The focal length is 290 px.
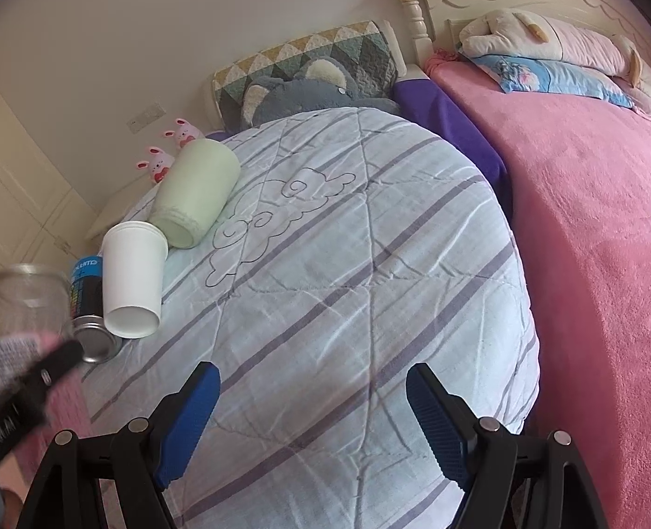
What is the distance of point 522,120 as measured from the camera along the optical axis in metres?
0.48

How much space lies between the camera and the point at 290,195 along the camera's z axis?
0.853ft

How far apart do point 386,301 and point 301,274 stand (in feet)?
0.20

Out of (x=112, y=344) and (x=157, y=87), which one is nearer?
(x=112, y=344)

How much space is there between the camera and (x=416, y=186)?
0.21 m

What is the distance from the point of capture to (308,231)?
21.9 cm

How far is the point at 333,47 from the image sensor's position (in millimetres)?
771

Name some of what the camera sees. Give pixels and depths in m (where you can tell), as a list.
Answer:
- white paper cup (133, 285): 0.192 m
- green cup (196, 192): 0.245 m
- jar (31, 299)
- can (89, 318): 0.181 m
- quilt (364, 299): 0.165 m
- pink blanket (597, 253)

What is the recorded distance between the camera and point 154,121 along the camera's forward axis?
113.0 centimetres

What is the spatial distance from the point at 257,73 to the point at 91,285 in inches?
37.22

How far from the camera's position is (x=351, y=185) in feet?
0.79

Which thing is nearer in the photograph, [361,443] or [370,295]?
[361,443]

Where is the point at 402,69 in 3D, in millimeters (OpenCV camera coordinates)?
(262, -657, 777)

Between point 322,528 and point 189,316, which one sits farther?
point 189,316

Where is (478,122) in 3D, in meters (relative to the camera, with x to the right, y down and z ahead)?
(0.352, -0.334, 0.539)

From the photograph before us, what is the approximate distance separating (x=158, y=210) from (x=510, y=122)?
0.68 m

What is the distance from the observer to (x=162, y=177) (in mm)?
709

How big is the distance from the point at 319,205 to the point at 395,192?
0.06m
